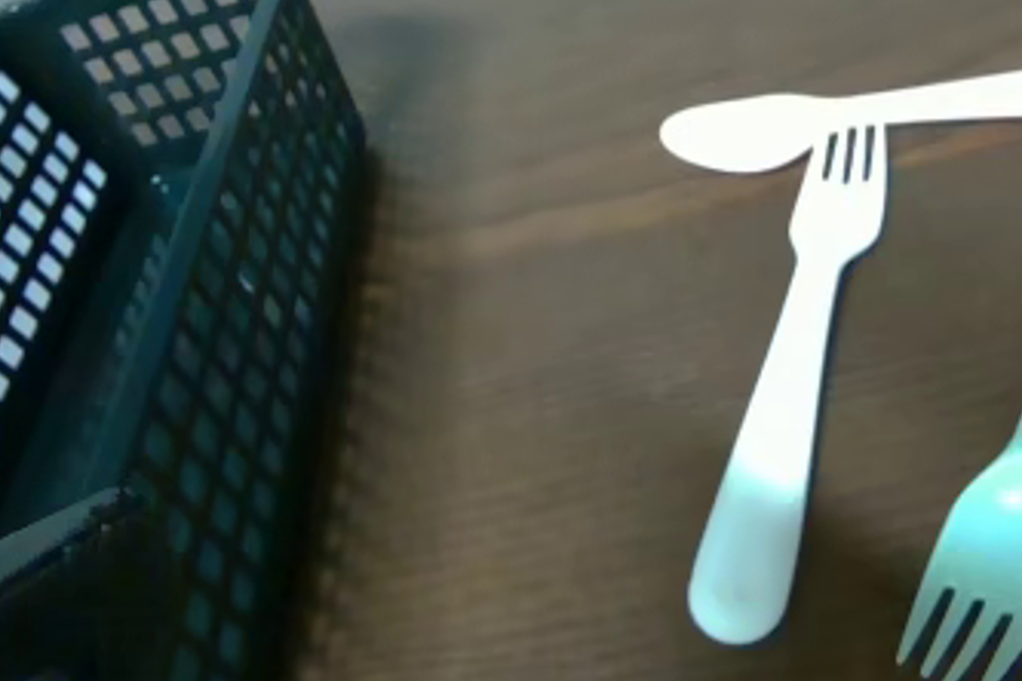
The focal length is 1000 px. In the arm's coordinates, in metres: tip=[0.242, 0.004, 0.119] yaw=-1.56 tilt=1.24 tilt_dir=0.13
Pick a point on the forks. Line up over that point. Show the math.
Forks: at (793, 391)
Where the gripper would land: below the image
Gap right in the image ~ 0.001 m
Gap up in the image ~ 0.110 m
Image right, in the arm's axes = (cos(yaw), sin(yaw)) = (cos(-1.56), sin(-1.56)) = (0.011, -1.000)
Image up, in the arm's axes = (-sin(yaw), cos(yaw)) = (1.000, 0.011)
Move = gap right * image right + gap up * image up = 0.001 * (0.011, -1.000) + 0.110 * (1.000, 0.011) = (0.110, 0.000) m
Target = tip + move = (0.242, 0.004) + (0.110, 0.000) = (0.352, 0.004) m
Length of the move = sqrt(0.110**2 + 0.000**2) = 0.110 m
Lined up to begin with (within 0.02 m)? 0.110 >= 0.02, so no
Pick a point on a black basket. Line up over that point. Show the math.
Black basket: at (1, 286)
Where the gripper would land: below the image
Gap right in the image ~ -0.245 m
Gap up in the image ~ 0.168 m
Image right, in the arm's axes = (cos(yaw), sin(yaw)) = (cos(-1.56), sin(-1.56)) = (0.011, -1.000)
Image up, in the arm's axes = (-sin(yaw), cos(yaw)) = (1.000, 0.011)
Move = gap right * image right + gap up * image up = -0.245 * (0.011, -1.000) + 0.168 * (1.000, 0.011) = (0.165, 0.247) m
Target = tip + move = (0.242, 0.004) + (0.165, 0.247) = (0.407, 0.251) m
Length of the move = sqrt(0.165**2 + 0.247**2) = 0.297 m
Lined up to begin with (within 0.02 m)? 0.297 >= 0.02, so no
